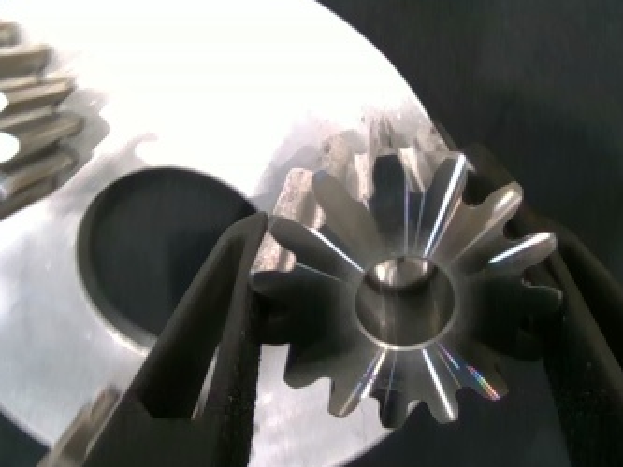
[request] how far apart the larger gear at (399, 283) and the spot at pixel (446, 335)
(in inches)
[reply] 0.4 inches
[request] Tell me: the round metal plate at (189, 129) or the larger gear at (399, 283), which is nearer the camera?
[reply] The larger gear
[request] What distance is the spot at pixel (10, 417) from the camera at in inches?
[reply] 7.0 inches
